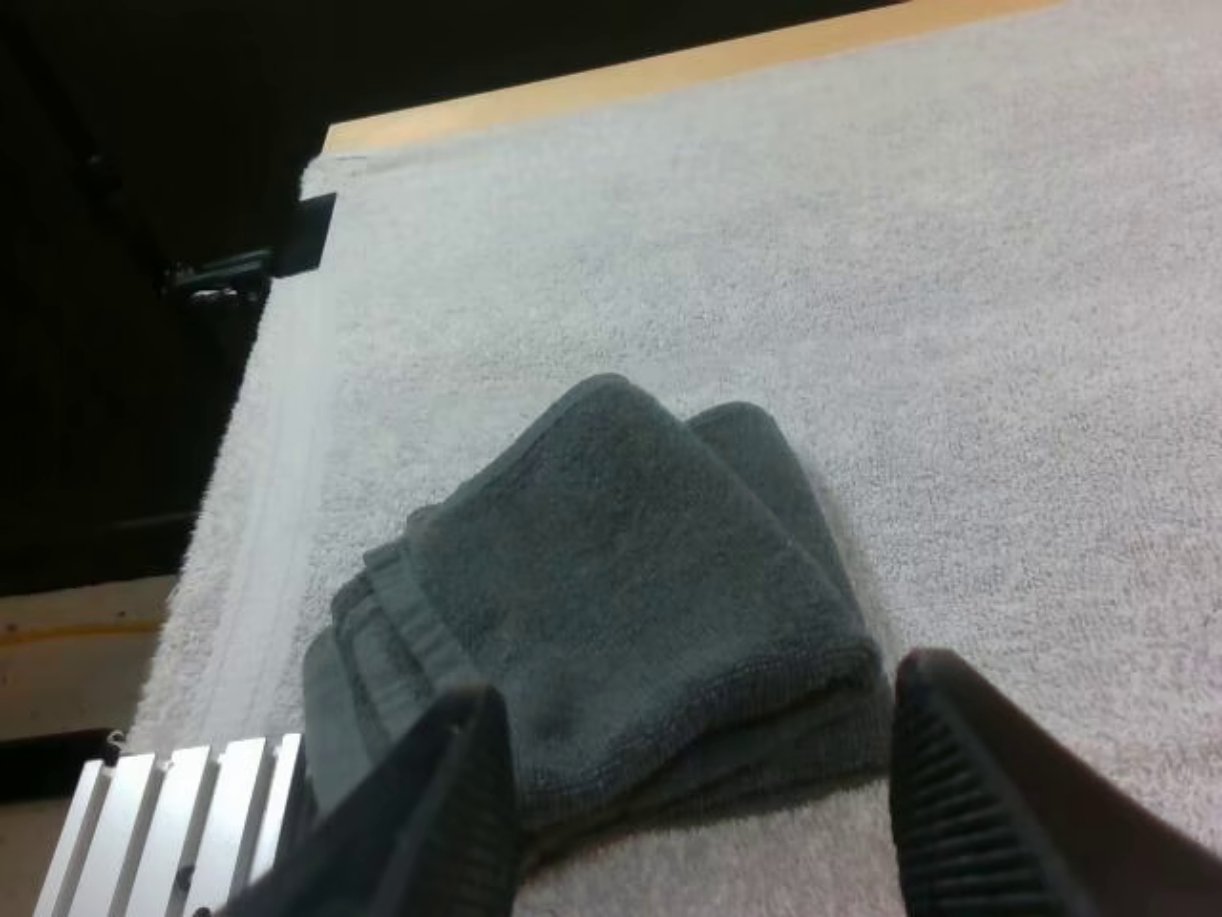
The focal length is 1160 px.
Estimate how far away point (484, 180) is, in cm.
60.2
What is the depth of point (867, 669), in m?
0.319
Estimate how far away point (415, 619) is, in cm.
36.3
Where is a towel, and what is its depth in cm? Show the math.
Position in the image: (638, 574)
Edges: (303, 678), (836, 557)
Size in the image = sqrt((836 - 303)^2 + (678 - 557)^2) = 547 px
Real size ≈ 16.8 cm
Distance from the camera = focal length * real size / size in the image = 1160 * 16.8 / 547 = 35.6 cm
